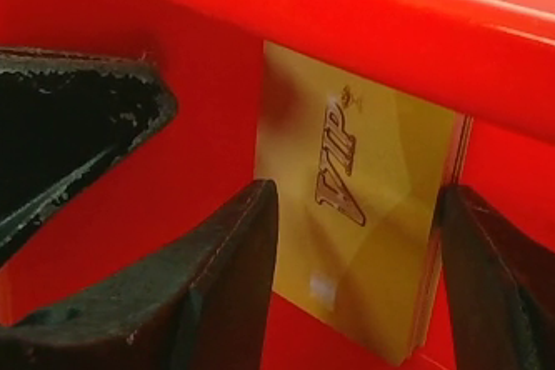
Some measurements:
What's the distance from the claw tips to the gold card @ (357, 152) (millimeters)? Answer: 11 millimeters.
